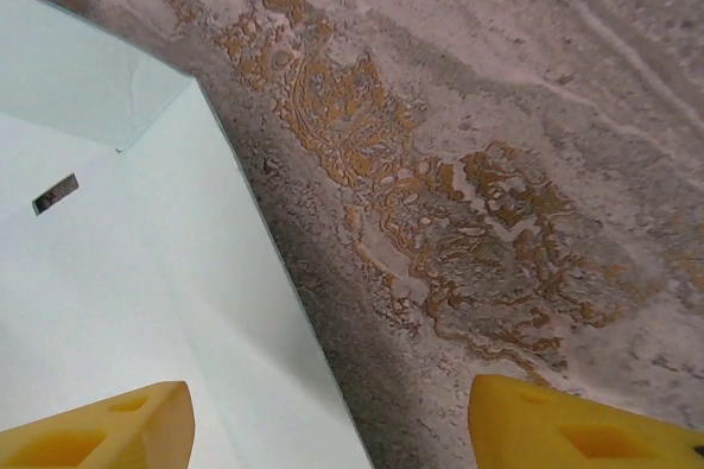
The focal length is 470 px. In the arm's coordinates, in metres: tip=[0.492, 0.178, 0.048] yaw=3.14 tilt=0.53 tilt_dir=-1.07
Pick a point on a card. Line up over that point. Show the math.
Card: at (87, 296)
Going straight down, the gripper lands at: (359, 363)
Offset right in the picture: about -0.087 m
Offset up in the picture: about 0.016 m
Picture right, in the arm's axes = (cos(yaw), sin(yaw)) = (cos(3.14), sin(3.14)) = (-1.000, 0.002)
Picture up, in the arm's axes = (-sin(yaw), cos(yaw)) = (-0.002, -1.000)
Move = offset right * picture right + offset up * picture up = -0.087 * (-1.000, 0.002) + 0.016 * (-0.002, -1.000) = (0.087, -0.016) m
Goal = tip + move = (0.492, 0.178) + (0.087, -0.016) = (0.579, 0.162) m
Length of the move = sqrt(0.087^2 + (-0.016)^2) = 0.088 m
Already lined up (within 0.02 m)? 0.088 >= 0.02, so no
